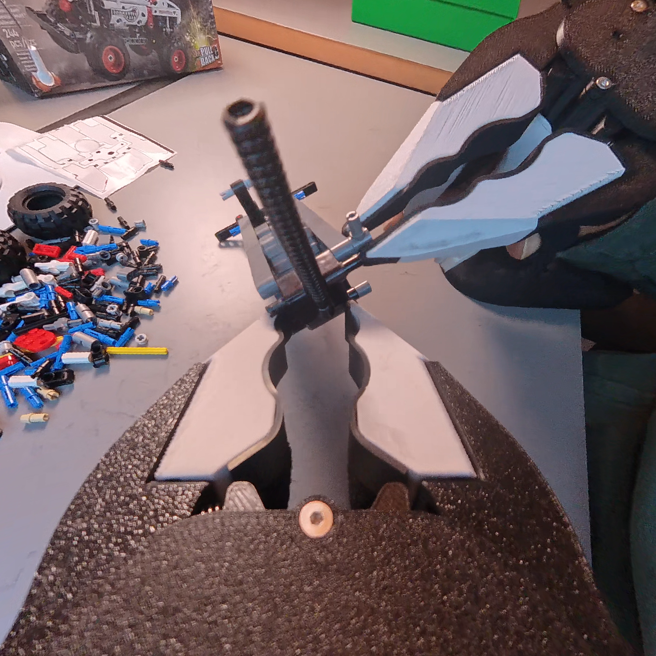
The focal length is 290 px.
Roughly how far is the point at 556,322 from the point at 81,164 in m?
0.489

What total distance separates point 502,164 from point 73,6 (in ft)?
1.717

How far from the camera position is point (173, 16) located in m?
0.404

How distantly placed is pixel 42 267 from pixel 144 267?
0.075m

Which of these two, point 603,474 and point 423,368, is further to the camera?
point 603,474

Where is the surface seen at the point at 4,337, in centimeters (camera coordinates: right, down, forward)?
(-22.3, 0.7, 19.7)

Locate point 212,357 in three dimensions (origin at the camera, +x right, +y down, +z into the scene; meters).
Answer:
(-0.039, 0.010, 0.096)

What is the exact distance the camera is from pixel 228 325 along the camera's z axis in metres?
0.226

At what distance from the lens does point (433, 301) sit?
0.850 ft

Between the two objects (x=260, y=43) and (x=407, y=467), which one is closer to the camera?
(x=407, y=467)

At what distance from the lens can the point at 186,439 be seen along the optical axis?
70 millimetres

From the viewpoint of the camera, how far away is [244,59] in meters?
0.511

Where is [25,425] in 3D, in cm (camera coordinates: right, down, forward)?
(-18.3, 5.9, 17.3)

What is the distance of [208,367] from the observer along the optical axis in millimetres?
92

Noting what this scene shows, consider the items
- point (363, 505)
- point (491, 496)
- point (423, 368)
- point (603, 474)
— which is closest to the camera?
point (491, 496)

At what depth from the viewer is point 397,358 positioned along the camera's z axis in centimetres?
9.8

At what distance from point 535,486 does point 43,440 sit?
24.2cm

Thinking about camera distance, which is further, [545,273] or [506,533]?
[545,273]

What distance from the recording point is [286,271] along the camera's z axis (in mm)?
115

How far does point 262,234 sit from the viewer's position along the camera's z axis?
137mm

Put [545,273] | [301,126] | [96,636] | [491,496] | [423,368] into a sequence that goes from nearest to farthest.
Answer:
1. [96,636]
2. [491,496]
3. [423,368]
4. [545,273]
5. [301,126]

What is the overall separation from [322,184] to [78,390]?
11.75 inches

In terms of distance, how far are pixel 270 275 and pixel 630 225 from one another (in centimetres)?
25.5
